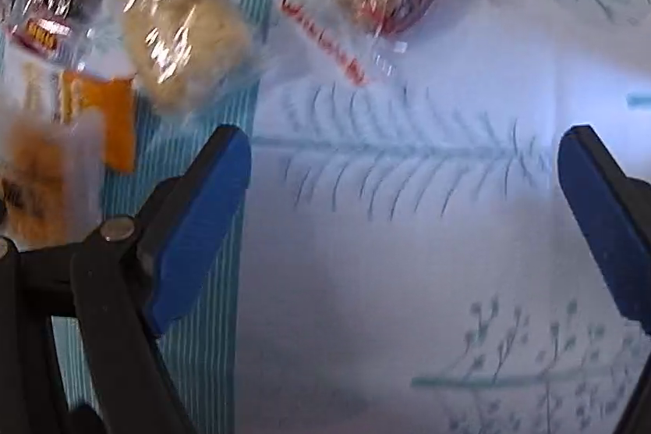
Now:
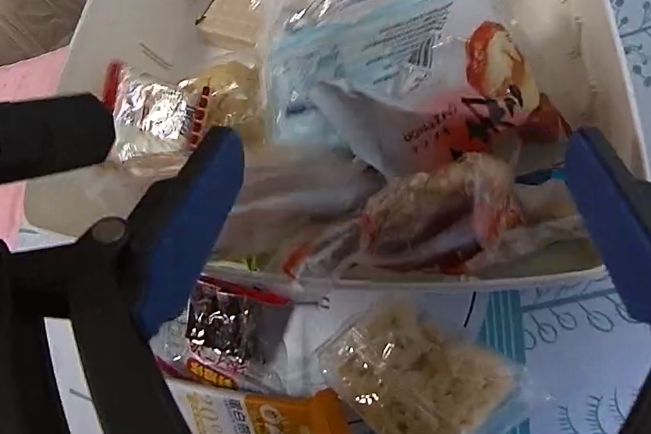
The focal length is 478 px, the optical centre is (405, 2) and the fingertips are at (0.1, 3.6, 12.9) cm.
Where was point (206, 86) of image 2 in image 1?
out of view
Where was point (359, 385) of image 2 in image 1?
[136, 33]
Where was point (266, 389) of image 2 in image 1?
[79, 54]
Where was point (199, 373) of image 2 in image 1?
[34, 33]
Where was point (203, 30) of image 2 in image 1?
out of view
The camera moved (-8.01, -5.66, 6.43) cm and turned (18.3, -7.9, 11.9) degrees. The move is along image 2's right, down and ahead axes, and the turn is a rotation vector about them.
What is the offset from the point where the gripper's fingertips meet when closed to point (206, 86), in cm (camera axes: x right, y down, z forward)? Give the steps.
In image 1: out of view, so can't triangulate
Estimated depth ≈ 26.8 cm
Right of the camera ≈ -12.0 cm
Down from the camera ≈ 5.1 cm
Offset = (right, down, depth) - fingertips = (-12.0, 5.1, 26.8) - (0.1, 3.6, 12.9) = (-12.1, 1.5, 13.9) cm
Would closing now pinch that exact spot? no
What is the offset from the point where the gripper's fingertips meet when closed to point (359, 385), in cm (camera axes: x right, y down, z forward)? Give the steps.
In image 1: (136, 33)
Lens distortion: too large to triangulate
Estimated depth ≈ 15.7 cm
Right of the camera ≈ -2.0 cm
Down from the camera ≈ 16.5 cm
Offset = (right, down, depth) - fingertips = (-2.0, 16.5, 15.7) - (0.1, 3.6, 12.9) = (-2.1, 12.9, 2.8) cm
Would closing now pinch that exact spot? no
